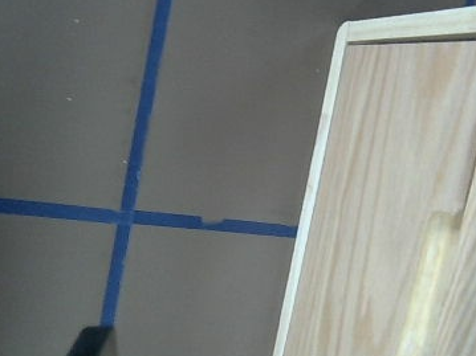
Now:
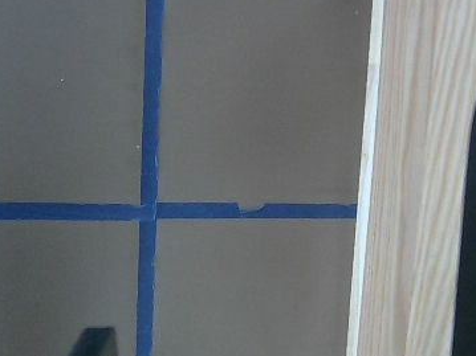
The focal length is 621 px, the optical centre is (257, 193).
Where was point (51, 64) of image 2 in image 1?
[60, 83]
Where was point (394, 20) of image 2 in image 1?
[347, 84]
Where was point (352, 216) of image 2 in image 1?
[291, 235]
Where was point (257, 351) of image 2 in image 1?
[201, 343]
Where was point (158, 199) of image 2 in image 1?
[135, 207]
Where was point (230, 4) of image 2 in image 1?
[216, 51]
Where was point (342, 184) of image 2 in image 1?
[286, 208]
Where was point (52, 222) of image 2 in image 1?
[42, 218]
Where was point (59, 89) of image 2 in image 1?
[64, 105]
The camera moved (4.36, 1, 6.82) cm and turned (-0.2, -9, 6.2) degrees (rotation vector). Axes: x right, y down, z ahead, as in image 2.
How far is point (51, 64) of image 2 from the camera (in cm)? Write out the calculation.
Match in image 1: (60, 83)
Lens distortion: small
Without the rotation = (60, 83) rotated by (0.2, 9, -6.2) degrees = (153, 101)
Shift in x = 153 − 51 = 102 px
Pixels from centre = 153 − 257 = -104 px
Depth = (focal length × move right − pixels from centre × move ahead) / shift = (621 × 4.36 − (-104) × 6.82) / 102 = (2707.56 − (-709.28)) / 102 = 3416.84 / 102 = 33.5 cm
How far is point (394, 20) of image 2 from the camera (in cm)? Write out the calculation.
Match in image 1: (347, 84)
Lens distortion: small
Without the rotation = (347, 84) rotated by (0.2, 9, -6.2) degrees = (437, 63)
Shift in x = 437 − 394 = 43 px
Pixels from centre = 437 − 257 = 180 px
Depth = (focal length × move right − pixels from centre × move ahead) / shift = (621 × 4.36 − 180 × 6.82) / 43 = (2707.56 − 1227.6) / 43 = 1479.96 / 43 = 34.4 cm
